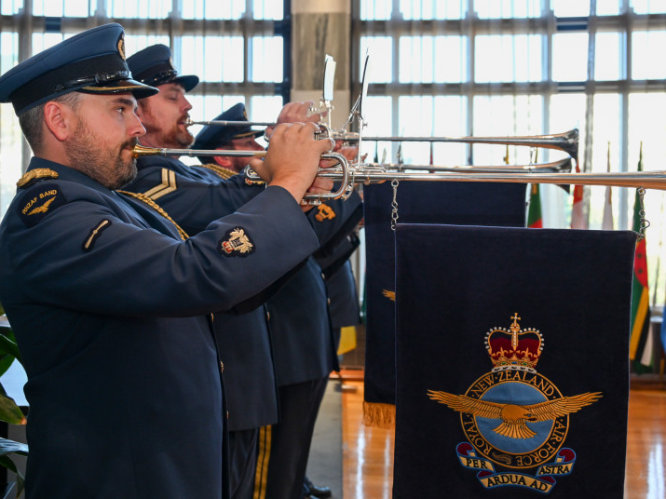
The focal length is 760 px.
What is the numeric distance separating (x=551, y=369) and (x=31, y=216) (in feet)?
3.74

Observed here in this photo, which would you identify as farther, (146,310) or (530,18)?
(530,18)

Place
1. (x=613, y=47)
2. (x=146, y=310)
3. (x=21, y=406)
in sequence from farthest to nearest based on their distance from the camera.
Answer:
(x=613, y=47), (x=21, y=406), (x=146, y=310)

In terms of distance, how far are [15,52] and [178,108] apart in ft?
14.5

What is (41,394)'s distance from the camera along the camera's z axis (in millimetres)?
1263

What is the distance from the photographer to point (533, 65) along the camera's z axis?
5.97 meters

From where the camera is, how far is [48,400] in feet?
4.11

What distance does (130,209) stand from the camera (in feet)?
4.64

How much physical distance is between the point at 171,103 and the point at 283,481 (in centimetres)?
126

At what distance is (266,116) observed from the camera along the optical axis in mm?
6165

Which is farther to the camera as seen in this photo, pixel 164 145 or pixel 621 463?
pixel 164 145

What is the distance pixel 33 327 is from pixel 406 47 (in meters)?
5.24

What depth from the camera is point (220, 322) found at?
2.07 m

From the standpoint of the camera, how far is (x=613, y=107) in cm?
594

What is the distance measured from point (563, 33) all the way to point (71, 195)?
18.5 feet

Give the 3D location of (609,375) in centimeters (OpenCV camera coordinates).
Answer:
(62, 28, 171)

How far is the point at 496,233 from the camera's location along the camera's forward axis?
175 cm

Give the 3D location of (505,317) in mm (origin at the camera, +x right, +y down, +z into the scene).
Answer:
(394, 157, 1743)

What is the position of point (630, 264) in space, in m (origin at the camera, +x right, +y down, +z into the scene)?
(0.67, 0.03, 1.71)

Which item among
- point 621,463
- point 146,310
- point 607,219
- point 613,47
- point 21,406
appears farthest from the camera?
point 613,47

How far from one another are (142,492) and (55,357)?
0.86 ft

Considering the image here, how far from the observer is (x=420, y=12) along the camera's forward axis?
6.08 metres
